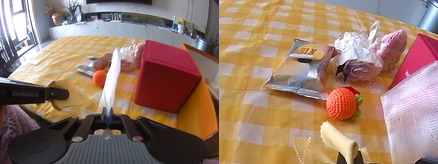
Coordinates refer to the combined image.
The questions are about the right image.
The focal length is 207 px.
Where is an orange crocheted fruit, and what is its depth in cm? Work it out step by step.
Position in the image: (341, 103)
Opposite edges: (326, 106), (362, 100)
Apparent span = sqrt((362 - 326)**2 + (106 - 100)**2) = 36 px
Actual span ~ 4.7 cm
Depth = focal length * actual span / apparent span = 207 * 4.7 / 36 = 27.0 cm
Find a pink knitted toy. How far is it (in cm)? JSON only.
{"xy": [393, 46], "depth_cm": 33.7}
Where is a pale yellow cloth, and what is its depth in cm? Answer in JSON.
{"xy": [340, 140], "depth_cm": 13.6}
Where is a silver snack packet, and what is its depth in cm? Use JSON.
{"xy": [298, 72], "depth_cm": 26.6}
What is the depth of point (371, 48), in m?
0.347
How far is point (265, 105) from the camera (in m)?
0.248
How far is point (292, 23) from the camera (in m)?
0.410
